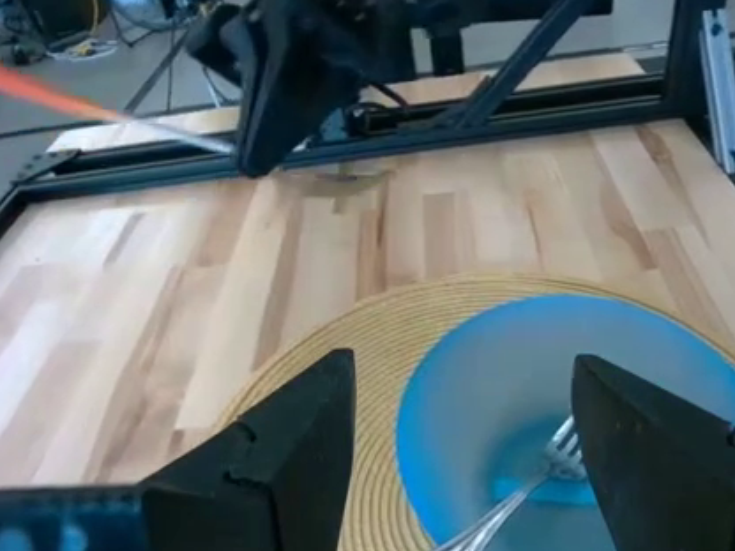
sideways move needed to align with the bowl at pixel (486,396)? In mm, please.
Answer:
right by 29
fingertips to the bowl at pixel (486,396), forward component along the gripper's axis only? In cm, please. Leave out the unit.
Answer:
19.8
